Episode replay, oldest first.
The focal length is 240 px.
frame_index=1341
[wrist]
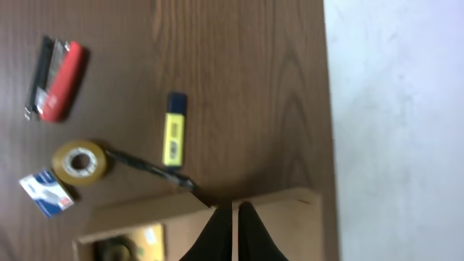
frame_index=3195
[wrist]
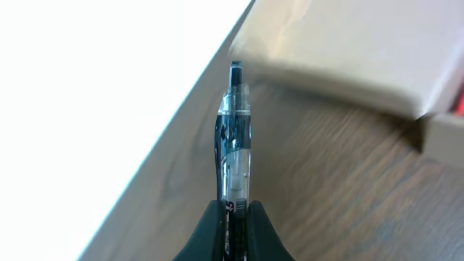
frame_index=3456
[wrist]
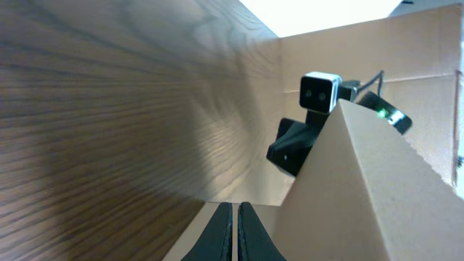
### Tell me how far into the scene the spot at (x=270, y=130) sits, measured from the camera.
0.675 m

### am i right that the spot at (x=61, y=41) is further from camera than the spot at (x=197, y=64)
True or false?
false

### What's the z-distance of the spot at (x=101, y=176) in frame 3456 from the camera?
0.171 m

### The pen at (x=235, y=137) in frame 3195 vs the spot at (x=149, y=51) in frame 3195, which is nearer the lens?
the pen at (x=235, y=137) in frame 3195

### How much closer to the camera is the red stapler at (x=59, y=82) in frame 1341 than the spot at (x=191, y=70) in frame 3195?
0.134 m

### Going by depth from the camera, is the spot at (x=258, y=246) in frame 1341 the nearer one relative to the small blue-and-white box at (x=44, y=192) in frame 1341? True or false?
true

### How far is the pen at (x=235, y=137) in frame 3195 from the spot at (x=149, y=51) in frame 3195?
0.321 m

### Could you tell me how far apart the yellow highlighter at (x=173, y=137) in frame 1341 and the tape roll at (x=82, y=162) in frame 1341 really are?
0.119 m

